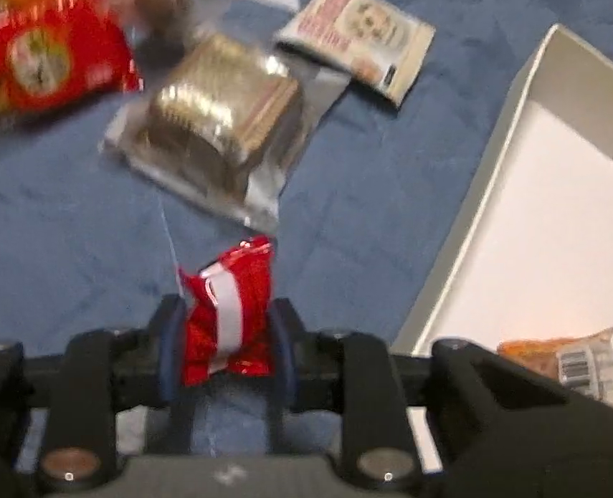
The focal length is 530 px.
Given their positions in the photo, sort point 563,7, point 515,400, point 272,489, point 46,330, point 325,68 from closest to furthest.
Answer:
point 272,489
point 515,400
point 46,330
point 325,68
point 563,7

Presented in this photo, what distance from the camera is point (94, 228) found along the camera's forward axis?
7.99 inches

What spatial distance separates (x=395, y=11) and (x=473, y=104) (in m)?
0.069

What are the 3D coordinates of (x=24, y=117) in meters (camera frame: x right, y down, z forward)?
(-0.127, -0.058, 0.212)

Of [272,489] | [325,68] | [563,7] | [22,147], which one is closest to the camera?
[272,489]

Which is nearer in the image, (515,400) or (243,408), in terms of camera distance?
(515,400)

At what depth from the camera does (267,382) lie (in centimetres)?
19.9

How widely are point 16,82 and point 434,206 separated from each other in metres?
0.199

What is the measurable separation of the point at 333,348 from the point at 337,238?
0.128 meters

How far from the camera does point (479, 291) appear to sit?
0.759 feet

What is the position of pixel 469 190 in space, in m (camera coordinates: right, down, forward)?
(0.079, -0.026, 0.246)

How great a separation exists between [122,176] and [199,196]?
0.034 meters

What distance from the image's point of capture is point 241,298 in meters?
0.135

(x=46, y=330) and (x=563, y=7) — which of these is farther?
(x=563, y=7)

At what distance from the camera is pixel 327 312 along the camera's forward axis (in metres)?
0.216

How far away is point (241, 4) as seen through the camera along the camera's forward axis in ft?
0.867

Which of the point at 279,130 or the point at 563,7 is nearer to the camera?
the point at 279,130

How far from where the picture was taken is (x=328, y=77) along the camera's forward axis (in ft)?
0.841

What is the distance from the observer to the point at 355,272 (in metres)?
0.224

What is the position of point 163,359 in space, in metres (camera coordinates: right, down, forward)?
(-0.027, 0.021, 0.097)

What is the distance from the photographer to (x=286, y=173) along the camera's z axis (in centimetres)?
23.4

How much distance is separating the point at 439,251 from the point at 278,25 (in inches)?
5.60

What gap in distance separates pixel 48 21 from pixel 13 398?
19.3 cm
